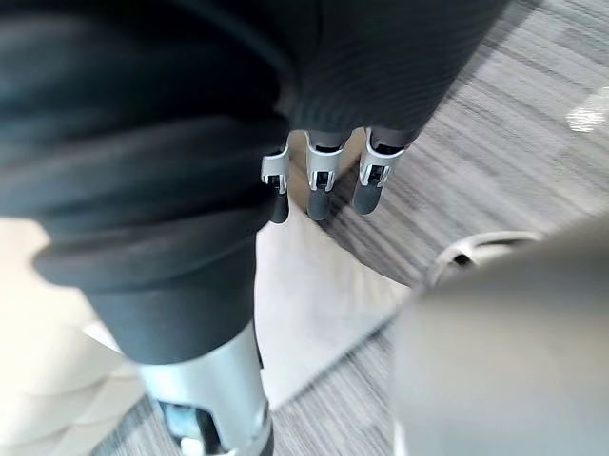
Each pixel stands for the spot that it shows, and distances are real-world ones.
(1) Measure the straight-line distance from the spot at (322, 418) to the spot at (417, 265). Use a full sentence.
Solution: The straight-line distance between the spot at (322, 418) and the spot at (417, 265) is 35.6 cm.
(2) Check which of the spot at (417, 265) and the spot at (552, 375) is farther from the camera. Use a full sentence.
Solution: For the spot at (417, 265) versus the spot at (552, 375), the deeper object is the spot at (417, 265).
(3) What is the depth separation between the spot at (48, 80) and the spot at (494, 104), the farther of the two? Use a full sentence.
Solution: The spot at (494, 104) is farther from the camera than the spot at (48, 80) by 48.9 cm.
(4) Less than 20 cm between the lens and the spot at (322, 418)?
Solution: Nope.
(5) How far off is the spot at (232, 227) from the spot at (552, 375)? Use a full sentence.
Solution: In the real scene, the spot at (552, 375) and the spot at (232, 227) are separated by 20.5 cm, point to point.
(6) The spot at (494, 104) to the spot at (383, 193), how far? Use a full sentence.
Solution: A string stretched from the spot at (494, 104) to the spot at (383, 193) would measure 24.8 cm.
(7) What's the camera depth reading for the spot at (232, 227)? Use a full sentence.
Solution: In this image, the depth of the spot at (232, 227) is roughly 6.1 cm.
